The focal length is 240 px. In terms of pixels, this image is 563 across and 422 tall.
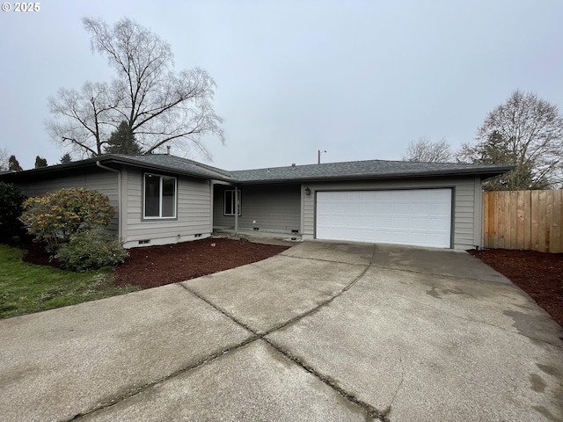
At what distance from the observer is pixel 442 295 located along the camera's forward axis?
3.90 metres

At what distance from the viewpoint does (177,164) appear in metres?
9.56

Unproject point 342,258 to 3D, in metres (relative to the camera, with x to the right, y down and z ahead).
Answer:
(1.60, 1.25, 6.30)

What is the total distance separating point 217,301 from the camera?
3.49 m

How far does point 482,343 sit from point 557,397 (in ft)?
2.38

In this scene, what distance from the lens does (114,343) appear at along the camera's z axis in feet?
8.01

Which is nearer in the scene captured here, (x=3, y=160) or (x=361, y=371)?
(x=361, y=371)

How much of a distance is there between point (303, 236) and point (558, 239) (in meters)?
7.61

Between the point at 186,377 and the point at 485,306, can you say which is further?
the point at 485,306

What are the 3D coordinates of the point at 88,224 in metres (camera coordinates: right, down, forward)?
(-4.68, 0.33, 5.84)

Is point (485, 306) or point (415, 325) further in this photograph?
point (485, 306)

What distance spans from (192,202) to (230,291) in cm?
583

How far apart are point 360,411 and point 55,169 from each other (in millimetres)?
10065

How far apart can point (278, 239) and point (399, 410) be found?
821cm

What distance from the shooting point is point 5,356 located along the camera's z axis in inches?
87.7

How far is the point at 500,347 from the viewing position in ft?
8.16

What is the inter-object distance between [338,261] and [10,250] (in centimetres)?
926

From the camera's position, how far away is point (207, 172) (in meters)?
10.1

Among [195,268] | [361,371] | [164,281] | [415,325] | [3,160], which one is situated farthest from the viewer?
[3,160]

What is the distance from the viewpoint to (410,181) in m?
8.13

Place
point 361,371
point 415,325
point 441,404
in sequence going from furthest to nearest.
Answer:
point 415,325
point 361,371
point 441,404

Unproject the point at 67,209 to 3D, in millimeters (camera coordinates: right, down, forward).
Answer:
(-5022, -31, 5648)

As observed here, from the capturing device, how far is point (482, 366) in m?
2.19
